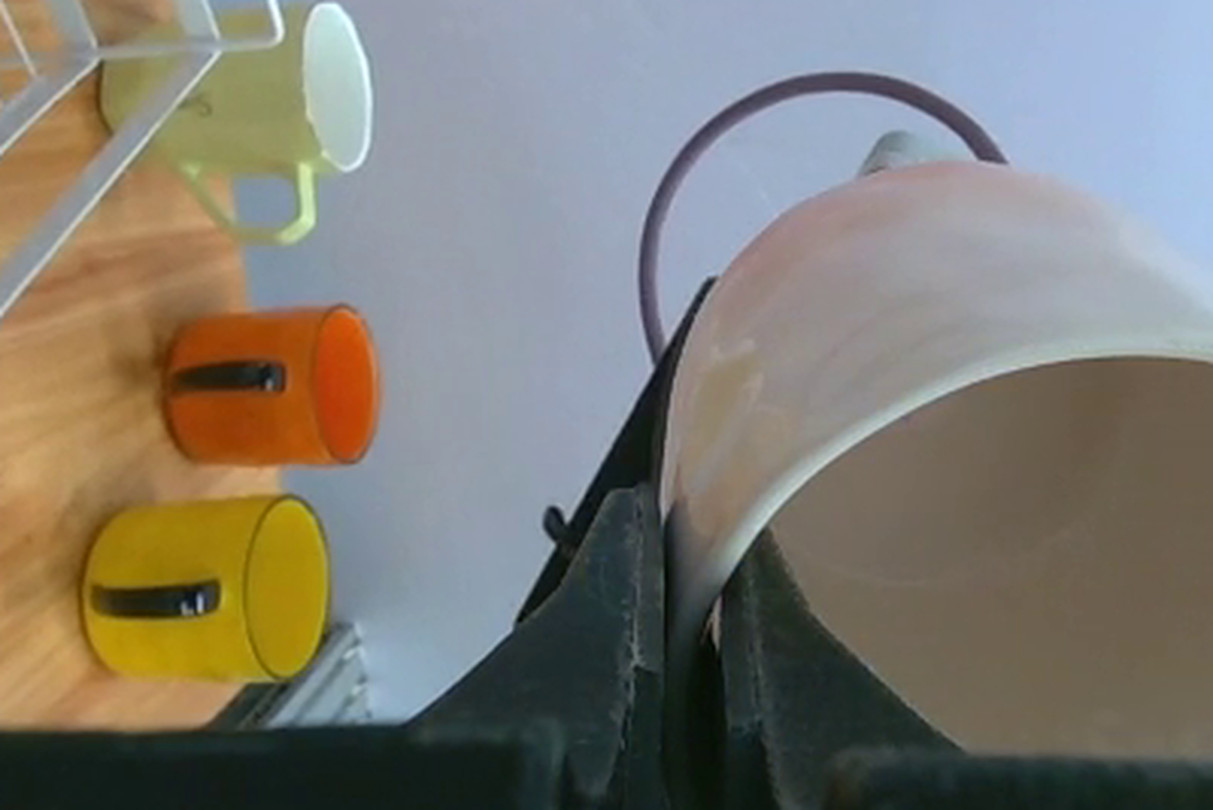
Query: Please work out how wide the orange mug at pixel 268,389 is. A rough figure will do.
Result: 11 centimeters
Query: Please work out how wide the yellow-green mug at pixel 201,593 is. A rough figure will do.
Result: 8 centimeters
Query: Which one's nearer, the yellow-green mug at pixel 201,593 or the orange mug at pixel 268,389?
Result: the yellow-green mug
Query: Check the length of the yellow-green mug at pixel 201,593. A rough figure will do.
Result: 12 centimeters
